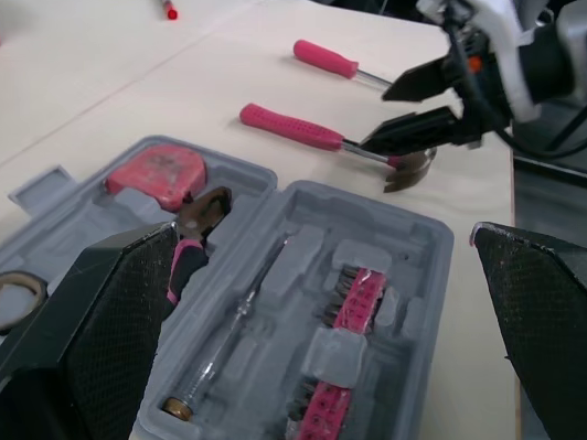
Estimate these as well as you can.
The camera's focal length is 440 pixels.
The spot at pixel <534, 299> and the spot at pixel <203, 132>: which is further from the camera?
A) the spot at pixel <534, 299>
B) the spot at pixel <203, 132>
B) the spot at pixel <203, 132>
Range to the spot at pixel <244, 388>?
A) 210 mm
B) 401 mm
A) 210 mm
How far off is the spot at pixel <118, 257> from whoever took this picture?
A) 107 mm
B) 72 mm
B) 72 mm
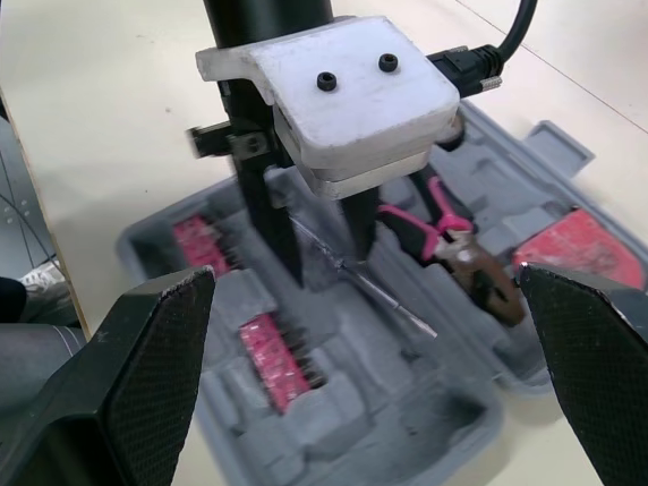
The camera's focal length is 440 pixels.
The spot at pixel <437, 103> and the spot at pixel <612, 214>: which is further from the camera?
A) the spot at pixel <437, 103>
B) the spot at pixel <612, 214>
B) the spot at pixel <612, 214>
Range to the spot at pixel <599, 92>?
A) 338 mm
B) 168 mm
A) 338 mm
How far off is the spot at pixel <134, 393> from whoever took this picture?
A) 136 mm
B) 63 mm
B) 63 mm
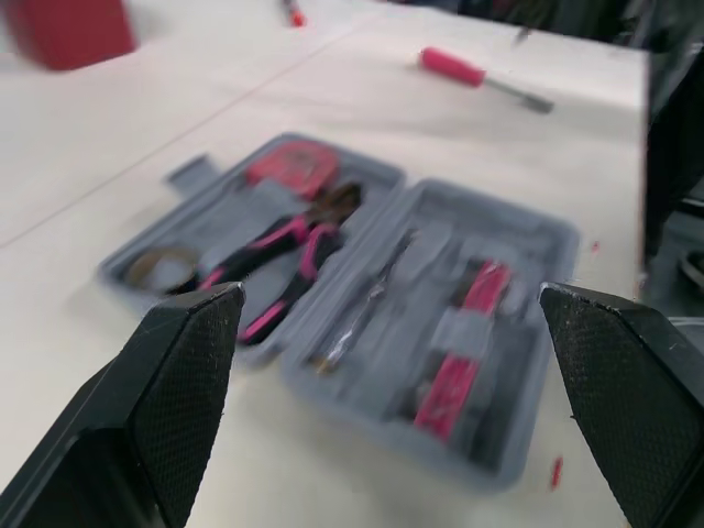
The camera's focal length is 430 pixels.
The spot at pixel <183, 497> and the spot at pixel <626, 245>: which is further from the camera?
A) the spot at pixel <183, 497>
B) the spot at pixel <626, 245>
B) the spot at pixel <626, 245>
Range to the spot at pixel <471, 481>?
A) 308 mm
B) 538 mm
C) 177 mm
D) 101 mm
C) 177 mm
How far off is the spot at pixel <55, 233> from whoever took this picture?
A) 136 mm
B) 286 mm
B) 286 mm
